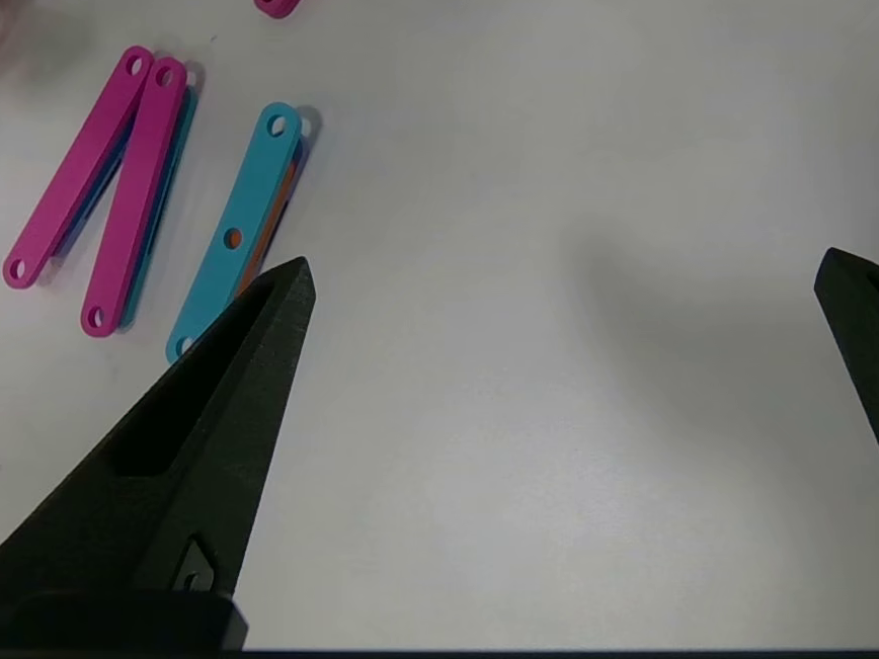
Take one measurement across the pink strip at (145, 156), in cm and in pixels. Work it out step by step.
Physical size ≈ 12.8 cm
Edges: (96, 336), (173, 59)
Size in the image = √((173 - 96)² + (336 - 59)²) = 288 px
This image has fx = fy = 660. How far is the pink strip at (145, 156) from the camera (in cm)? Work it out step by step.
Distance = focal length · physical size / size in the image = 660 · 12.8 / 288 = 29.3 cm
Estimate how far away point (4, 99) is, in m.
0.344
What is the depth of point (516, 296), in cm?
24.3
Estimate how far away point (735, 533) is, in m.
0.210
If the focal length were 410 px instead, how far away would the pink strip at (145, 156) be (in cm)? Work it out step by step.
Distance = focal length · physical size / size in the image = 410 · 12.8 / 288 = 18.2 cm
